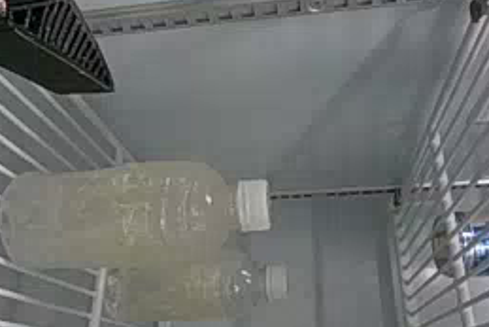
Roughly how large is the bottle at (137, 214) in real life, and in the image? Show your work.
Physical span ≈ 15.4 cm
Edges: (1, 223), (267, 206)
Span in pixels = sqrt((267 - 1)^2 + (223 - 206)^2) = 267 px
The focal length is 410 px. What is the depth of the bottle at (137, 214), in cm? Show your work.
Depth = focal length * physical span / span in pixels = 410 * 15.4 / 267 = 23.6 cm
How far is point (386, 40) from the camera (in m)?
0.27
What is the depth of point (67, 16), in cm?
14.2
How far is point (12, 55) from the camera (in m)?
0.13
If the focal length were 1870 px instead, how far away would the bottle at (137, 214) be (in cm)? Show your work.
Depth = focal length * physical span / span in pixels = 1870 * 15.4 / 267 = 107.9 cm
